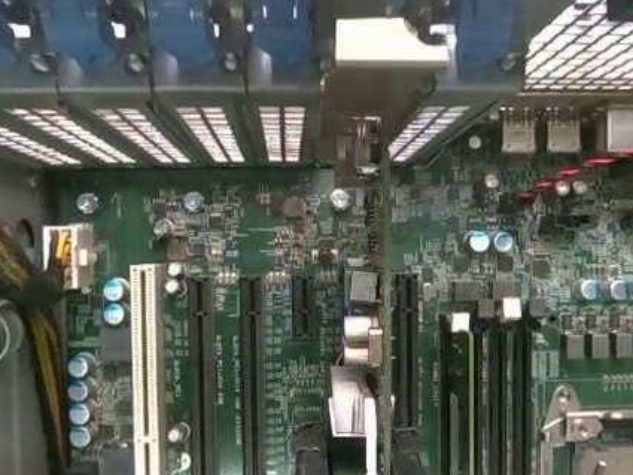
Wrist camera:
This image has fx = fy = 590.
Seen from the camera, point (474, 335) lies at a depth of 23 centimeters.
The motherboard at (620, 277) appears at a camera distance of 24 centimeters.
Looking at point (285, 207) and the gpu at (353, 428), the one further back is point (285, 207).
